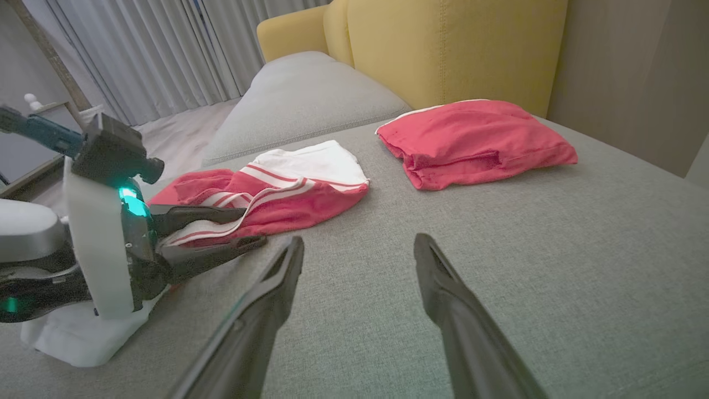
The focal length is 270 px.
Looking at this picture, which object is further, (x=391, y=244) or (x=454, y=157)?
(x=454, y=157)

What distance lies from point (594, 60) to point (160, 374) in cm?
85.3

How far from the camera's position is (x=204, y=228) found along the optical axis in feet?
0.806

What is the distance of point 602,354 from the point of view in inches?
5.97

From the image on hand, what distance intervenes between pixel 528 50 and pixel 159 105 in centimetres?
402.6

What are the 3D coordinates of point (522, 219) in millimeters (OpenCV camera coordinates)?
(142, -2, 229)

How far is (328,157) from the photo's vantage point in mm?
346

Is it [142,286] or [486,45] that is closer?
[142,286]

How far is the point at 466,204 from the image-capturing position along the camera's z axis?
252 millimetres

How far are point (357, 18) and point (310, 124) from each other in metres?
0.847

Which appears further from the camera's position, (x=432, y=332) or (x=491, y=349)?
(x=432, y=332)

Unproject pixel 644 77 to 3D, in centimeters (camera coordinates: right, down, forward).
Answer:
(53.2, -26.5, 46.7)

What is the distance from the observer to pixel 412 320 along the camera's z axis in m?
0.180

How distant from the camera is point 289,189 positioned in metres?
0.246

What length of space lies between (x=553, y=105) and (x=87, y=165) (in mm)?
874

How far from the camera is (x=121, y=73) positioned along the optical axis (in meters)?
3.039

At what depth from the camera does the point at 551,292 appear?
0.589 ft
